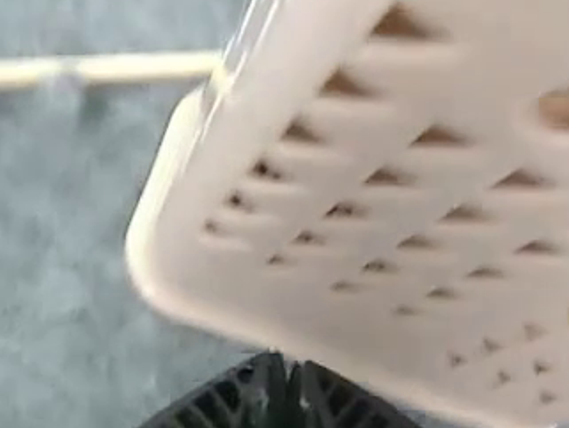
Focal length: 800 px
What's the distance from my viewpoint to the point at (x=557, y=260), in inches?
Roughly 5.7 in.
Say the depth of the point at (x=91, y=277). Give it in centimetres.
I'd say 20.8 cm.
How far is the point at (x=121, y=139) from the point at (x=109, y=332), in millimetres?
Close to 54 mm.
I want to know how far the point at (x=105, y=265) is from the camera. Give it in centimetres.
Looks like 21.1 cm.
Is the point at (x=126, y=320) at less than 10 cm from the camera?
no
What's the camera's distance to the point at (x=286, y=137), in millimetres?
134 mm, roughly.
